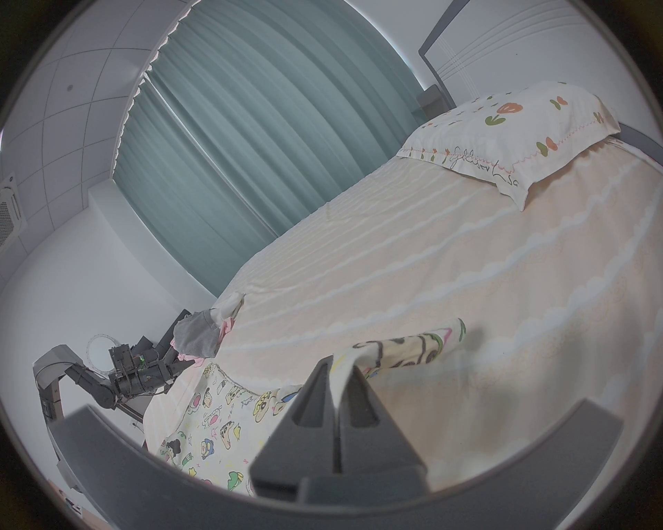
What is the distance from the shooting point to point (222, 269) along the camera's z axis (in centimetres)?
202.7

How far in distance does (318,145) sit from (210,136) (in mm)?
964

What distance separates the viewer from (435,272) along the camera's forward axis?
0.191 m

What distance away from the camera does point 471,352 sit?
0.358ft

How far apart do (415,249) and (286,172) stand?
1363mm

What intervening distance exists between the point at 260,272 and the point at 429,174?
77.9 cm

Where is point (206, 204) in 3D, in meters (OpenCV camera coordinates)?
(-1.264, -0.616, 1.530)

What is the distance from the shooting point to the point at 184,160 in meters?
1.261

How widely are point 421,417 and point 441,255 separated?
0.178m

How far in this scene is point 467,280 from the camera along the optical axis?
0.155 meters

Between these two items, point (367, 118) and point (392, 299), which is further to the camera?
point (367, 118)

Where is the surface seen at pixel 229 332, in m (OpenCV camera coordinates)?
(-0.320, 0.212, 0.499)

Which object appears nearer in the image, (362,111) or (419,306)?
(419,306)

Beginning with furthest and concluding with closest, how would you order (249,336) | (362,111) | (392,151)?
(392,151), (362,111), (249,336)

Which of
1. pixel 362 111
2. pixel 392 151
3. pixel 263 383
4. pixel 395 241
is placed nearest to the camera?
pixel 263 383

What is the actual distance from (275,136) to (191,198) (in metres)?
1.134

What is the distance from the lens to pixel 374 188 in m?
0.635

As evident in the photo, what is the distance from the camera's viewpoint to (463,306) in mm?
140

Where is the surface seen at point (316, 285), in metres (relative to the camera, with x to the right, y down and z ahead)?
(-0.029, 0.040, 0.364)

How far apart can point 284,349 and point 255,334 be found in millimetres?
142

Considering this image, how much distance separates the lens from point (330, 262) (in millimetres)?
401

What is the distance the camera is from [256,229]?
1635 millimetres

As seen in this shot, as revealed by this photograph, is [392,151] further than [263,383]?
Yes
